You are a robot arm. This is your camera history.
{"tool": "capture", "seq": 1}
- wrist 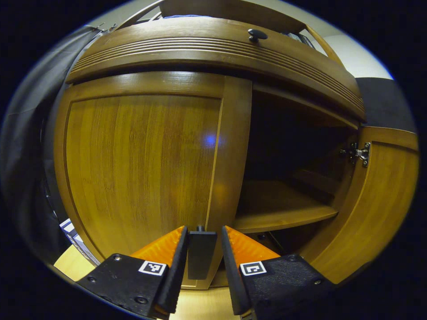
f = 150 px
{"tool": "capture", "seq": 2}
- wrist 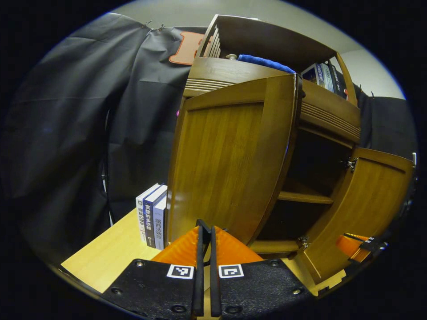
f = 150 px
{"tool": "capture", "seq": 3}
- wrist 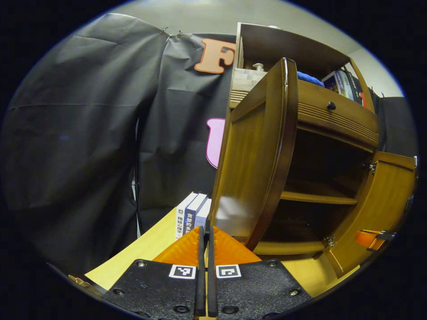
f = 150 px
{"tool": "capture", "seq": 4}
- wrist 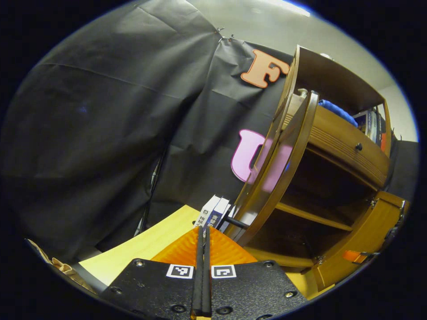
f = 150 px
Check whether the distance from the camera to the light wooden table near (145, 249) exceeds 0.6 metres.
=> No
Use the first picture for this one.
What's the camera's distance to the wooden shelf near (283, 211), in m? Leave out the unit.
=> 0.225
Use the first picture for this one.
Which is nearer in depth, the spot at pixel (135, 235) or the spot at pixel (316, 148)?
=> spot at pixel (135, 235)
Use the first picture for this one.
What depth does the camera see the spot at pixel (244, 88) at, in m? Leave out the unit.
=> 0.125
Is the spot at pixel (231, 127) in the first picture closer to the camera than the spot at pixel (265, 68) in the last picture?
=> Yes
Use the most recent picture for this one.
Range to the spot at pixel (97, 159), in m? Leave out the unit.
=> 0.339
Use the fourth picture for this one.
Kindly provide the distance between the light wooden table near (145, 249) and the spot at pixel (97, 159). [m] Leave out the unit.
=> 0.377
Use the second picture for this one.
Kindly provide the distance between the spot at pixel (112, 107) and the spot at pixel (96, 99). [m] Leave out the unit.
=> 0.105
